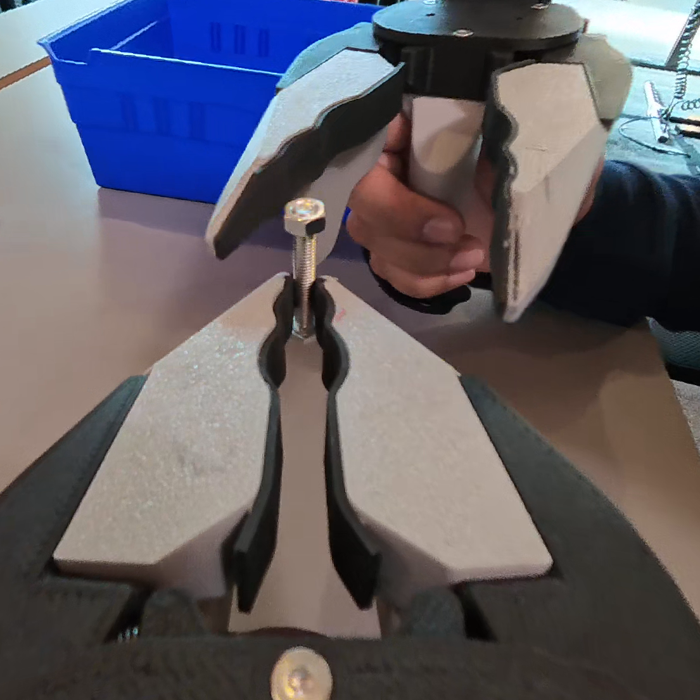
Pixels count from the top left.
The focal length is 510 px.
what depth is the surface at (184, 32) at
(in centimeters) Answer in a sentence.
The camera is separated from the surface at (184, 32) by 46.0 centimetres.
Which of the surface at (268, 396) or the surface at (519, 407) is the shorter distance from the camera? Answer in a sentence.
Comparing the surface at (268, 396) with the surface at (519, 407), the nearer to the camera is the surface at (268, 396).
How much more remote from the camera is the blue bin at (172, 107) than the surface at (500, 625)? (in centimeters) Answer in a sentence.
The distance from the camera to the blue bin at (172, 107) exceeds that to the surface at (500, 625) by 25.1 centimetres.
